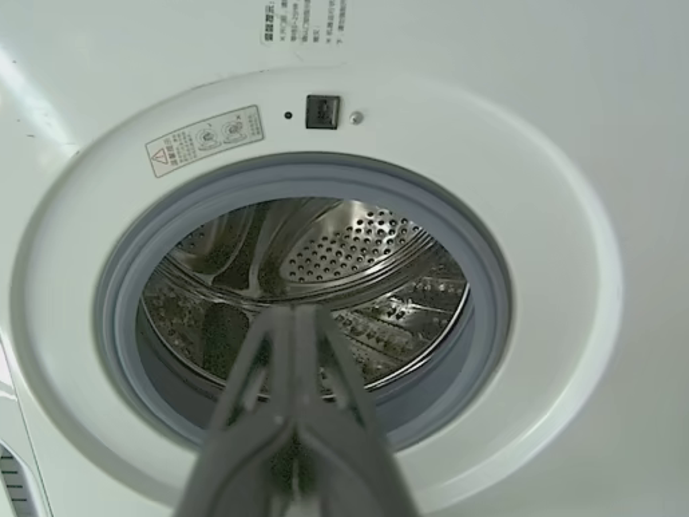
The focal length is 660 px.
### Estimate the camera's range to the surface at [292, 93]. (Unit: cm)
approximately 42.8 centimetres

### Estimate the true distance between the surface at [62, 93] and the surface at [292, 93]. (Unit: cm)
approximately 14.2 centimetres

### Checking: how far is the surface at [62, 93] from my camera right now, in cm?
approximately 39.4 centimetres

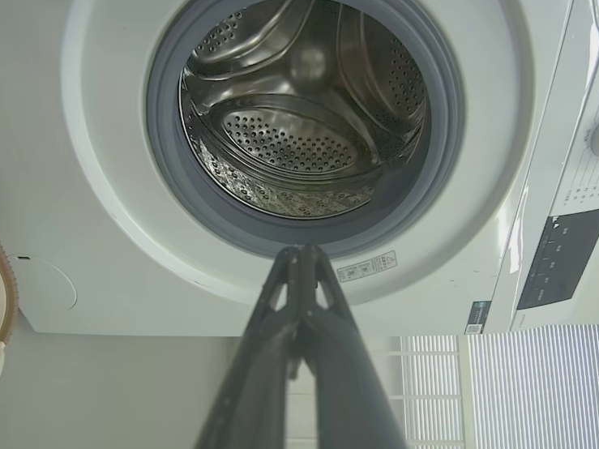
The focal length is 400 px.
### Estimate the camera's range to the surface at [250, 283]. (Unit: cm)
approximately 56.9 centimetres

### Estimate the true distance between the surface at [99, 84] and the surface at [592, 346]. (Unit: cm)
approximately 222.7 centimetres

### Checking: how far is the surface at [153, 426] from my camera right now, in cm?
approximately 108.6 centimetres

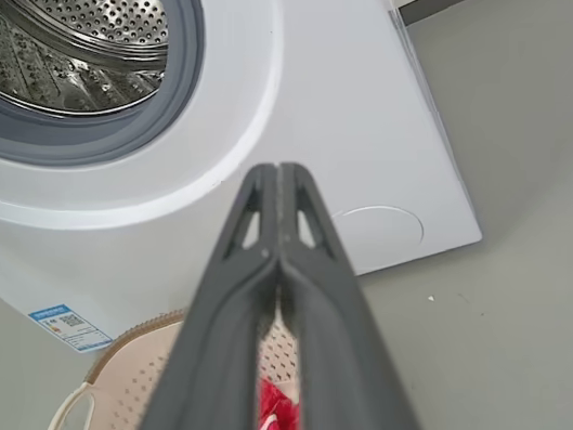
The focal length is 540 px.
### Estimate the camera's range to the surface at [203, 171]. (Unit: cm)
approximately 57.4 centimetres

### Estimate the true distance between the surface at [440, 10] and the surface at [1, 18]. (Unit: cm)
approximately 79.9 centimetres

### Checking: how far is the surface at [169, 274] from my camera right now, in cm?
approximately 68.2 centimetres

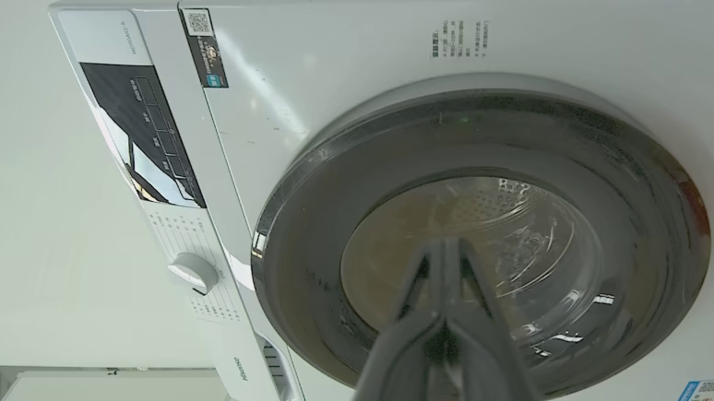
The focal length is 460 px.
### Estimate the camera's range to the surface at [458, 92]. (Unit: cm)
approximately 35.4 centimetres

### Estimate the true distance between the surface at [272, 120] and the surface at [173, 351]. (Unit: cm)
approximately 150.7 centimetres

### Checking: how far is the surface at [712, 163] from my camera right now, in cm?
approximately 40.0 centimetres

